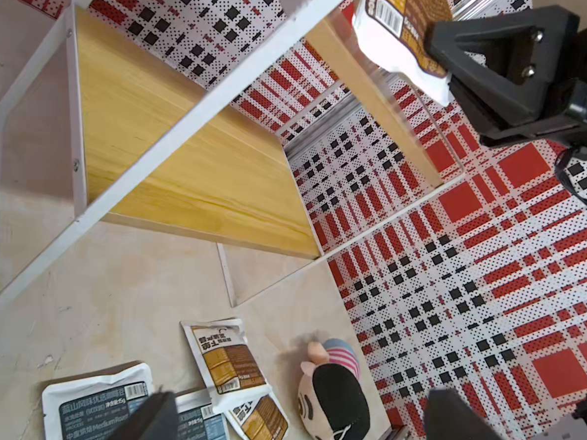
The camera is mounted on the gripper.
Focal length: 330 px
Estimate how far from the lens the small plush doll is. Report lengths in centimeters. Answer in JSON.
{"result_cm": 46.5}

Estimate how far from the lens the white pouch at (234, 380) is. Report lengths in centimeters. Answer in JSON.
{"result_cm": 38.8}

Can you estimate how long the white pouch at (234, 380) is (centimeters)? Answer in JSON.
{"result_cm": 10.5}

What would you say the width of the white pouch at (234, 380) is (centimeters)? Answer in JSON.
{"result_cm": 6.8}

